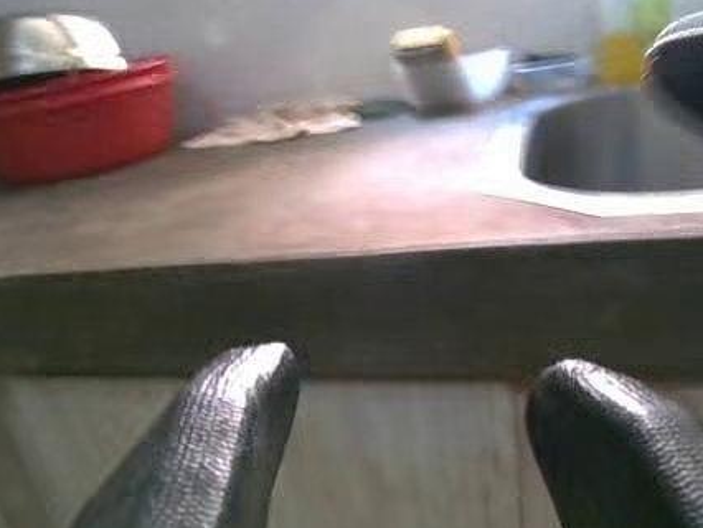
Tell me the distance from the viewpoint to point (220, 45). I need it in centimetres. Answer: Approx. 94 cm
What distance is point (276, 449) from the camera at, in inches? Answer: Approx. 3 in
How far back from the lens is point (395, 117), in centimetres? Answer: Approx. 81 cm
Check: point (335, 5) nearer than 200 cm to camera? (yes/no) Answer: Yes
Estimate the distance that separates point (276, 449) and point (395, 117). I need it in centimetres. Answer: Approx. 75 cm
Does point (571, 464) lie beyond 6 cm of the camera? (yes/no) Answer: Yes
